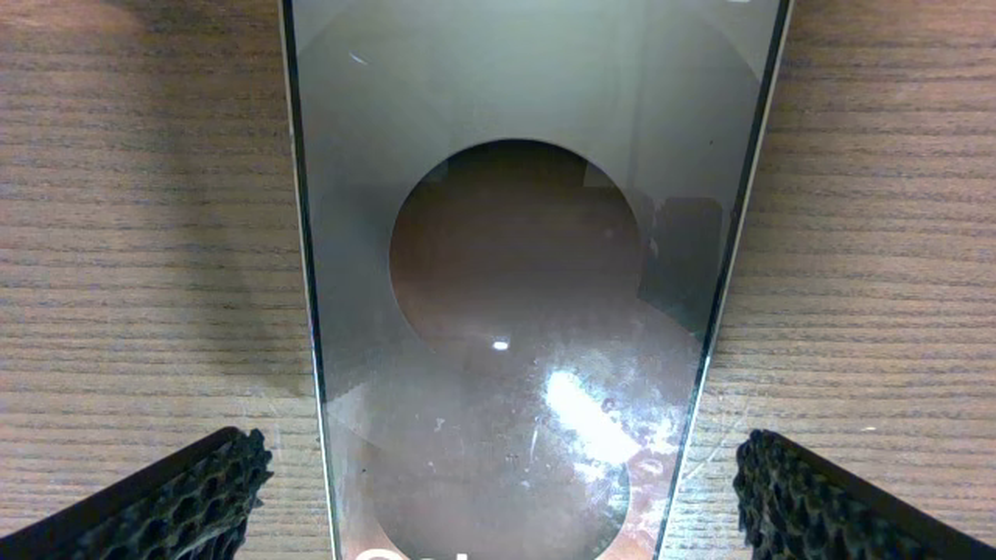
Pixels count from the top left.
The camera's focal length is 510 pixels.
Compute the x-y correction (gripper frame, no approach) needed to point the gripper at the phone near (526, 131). 5 millimetres to the right, then 57 millimetres up
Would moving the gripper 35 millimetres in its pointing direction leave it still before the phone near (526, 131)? nope
